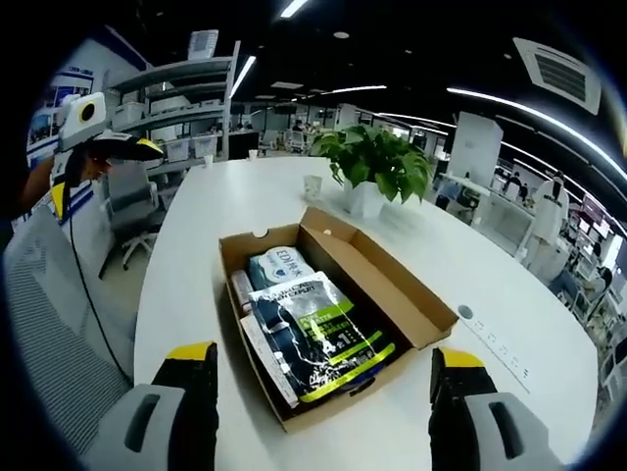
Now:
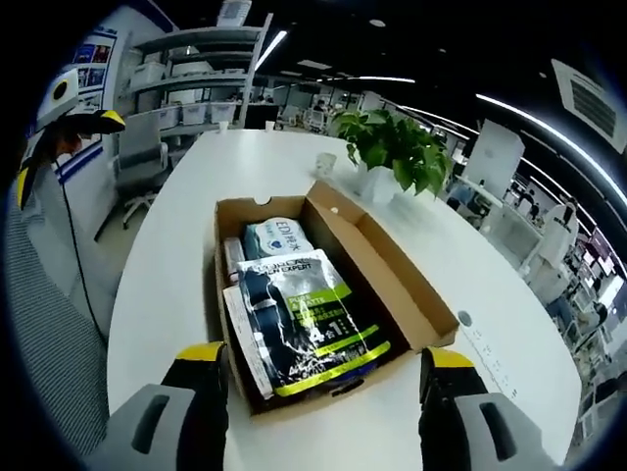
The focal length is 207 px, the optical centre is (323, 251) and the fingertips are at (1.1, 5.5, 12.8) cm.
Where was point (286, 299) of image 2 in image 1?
[297, 320]
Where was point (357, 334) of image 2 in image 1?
[364, 341]
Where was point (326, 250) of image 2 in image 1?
[326, 271]
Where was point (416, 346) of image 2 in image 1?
[419, 344]
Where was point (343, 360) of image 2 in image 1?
[355, 365]
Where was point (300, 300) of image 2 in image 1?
[310, 319]
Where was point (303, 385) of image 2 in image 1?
[323, 390]
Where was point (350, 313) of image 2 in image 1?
[355, 324]
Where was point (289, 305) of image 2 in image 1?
[301, 325]
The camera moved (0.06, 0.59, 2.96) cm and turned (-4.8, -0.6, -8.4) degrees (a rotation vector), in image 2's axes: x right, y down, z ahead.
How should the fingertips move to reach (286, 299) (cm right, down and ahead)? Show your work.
In image 1: (297, 320)
Lens distortion: small
Without the rotation = (297, 320) rotated by (4.8, 0.6, 8.4) degrees = (291, 297)
Parallax in x = 291 - 286 = 5 px, too small to triangulate
Estimated depth ≈ 20.7 cm
Right of the camera = (x - centre x) × depth / focal length = (286 - 323) × 20.7 / 207 = -3.7 cm
Down from the camera = (y - centre y) × depth / focal length = (299 - 251) × 20.7 / 207 = 4.8 cm
From the fingertips = (right, down, depth) - fingertips = (-3.7, 4.8, 20.7) - (1.1, 5.5, 12.8) = (-4.8, -0.7, 7.9) cm
If I closed now, would that point be between the fingertips? no
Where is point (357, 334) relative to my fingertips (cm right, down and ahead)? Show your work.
In image 1: (364, 341)
Lens distortion: small
Without the rotation = (364, 341) rotated by (4.8, 0.6, 8.4) degrees = (353, 326)
Parallax in y = 326 - 334 = -8 px, too small to triangulate
Estimated depth ≈ 19.3 cm
Right of the camera ≈ 3.3 cm
Down from the camera ≈ 8.2 cm
From the fingertips = (right, down, depth) - fingertips = (3.3, 8.2, 19.3) - (1.1, 5.5, 12.8) = (2.2, 2.7, 6.5) cm
If I closed now, would that point be between the fingertips? no
